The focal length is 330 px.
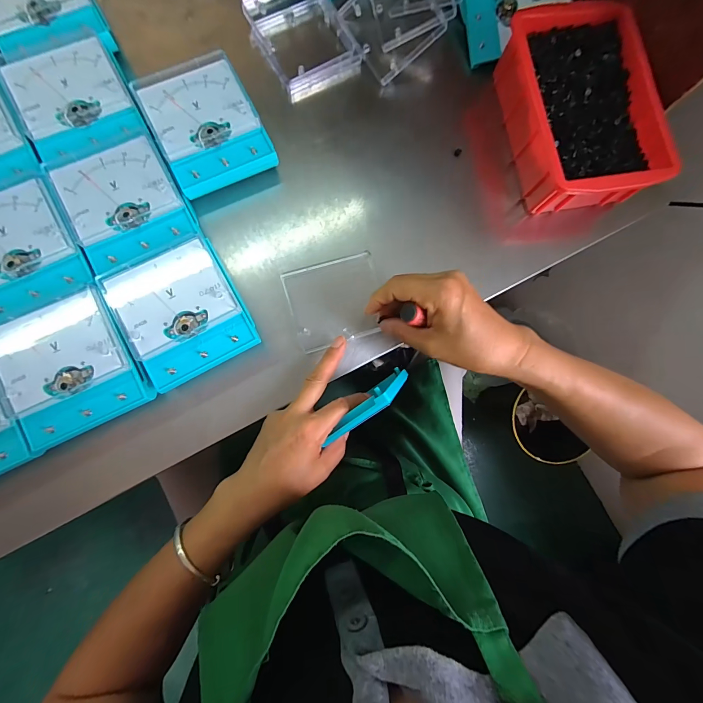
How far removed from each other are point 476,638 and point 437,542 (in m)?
0.064

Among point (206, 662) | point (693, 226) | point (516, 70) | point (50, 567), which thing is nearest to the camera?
point (206, 662)

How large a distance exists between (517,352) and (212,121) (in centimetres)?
35.2

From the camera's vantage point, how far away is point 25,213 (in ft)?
0.975

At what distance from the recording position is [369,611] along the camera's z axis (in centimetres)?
20.8

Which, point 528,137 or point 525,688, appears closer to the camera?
point 525,688

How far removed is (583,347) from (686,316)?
0.656 feet

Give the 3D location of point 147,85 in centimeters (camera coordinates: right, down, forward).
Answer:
(-19.7, -25.7, 31.9)

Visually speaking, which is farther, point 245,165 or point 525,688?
point 245,165

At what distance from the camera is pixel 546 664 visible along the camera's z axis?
0.171m

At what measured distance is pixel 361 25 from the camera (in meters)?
0.383

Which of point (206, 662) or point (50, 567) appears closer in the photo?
point (206, 662)

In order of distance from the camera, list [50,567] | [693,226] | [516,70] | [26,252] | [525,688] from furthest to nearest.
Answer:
[50,567] > [693,226] > [516,70] > [26,252] > [525,688]

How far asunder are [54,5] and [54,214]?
21.9 cm

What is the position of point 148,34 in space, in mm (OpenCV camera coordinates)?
(-221, -345, 360)

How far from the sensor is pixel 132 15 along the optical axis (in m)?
0.363

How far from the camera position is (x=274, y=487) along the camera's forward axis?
10.69 inches

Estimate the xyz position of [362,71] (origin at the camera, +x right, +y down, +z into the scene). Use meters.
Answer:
(0.012, -0.323, 0.382)

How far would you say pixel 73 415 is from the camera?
28.5 centimetres

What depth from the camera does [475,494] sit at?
485 mm

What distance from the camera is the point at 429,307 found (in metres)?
0.256

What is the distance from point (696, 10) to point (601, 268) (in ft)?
1.444

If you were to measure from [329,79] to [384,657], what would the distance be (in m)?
0.511
